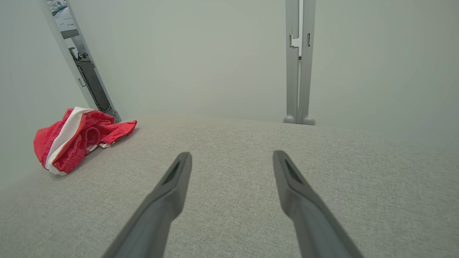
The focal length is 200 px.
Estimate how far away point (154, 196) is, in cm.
8.0
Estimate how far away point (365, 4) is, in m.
0.490
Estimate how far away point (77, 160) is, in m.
0.385
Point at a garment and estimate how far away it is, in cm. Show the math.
Pixel: (74, 138)
Endpoints: (38, 160), (109, 115)
Span in the image = sqrt((109 - 38)**2 + (160 - 115)**2) = 84 px
True span ~ 16.3 cm
Depth = focal length * true span / span in the image = 200 * 16.3 / 84 = 38.8 cm
